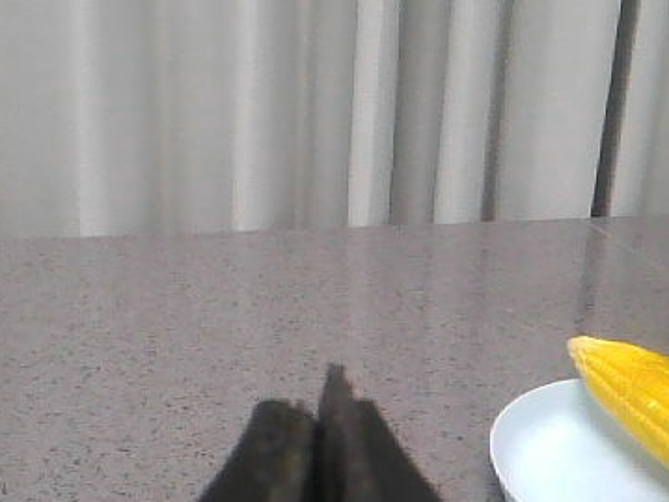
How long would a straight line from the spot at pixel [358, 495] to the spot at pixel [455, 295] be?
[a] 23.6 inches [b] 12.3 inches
[a] 23.6 inches
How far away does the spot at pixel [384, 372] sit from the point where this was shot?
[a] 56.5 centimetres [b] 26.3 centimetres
[a] 56.5 centimetres
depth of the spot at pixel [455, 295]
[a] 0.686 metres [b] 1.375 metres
[a] 0.686 metres
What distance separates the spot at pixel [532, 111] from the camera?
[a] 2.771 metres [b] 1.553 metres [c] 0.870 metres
[c] 0.870 metres
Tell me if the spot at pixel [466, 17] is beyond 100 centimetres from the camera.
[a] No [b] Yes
[a] No
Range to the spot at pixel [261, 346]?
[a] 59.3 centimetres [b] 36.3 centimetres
[a] 59.3 centimetres
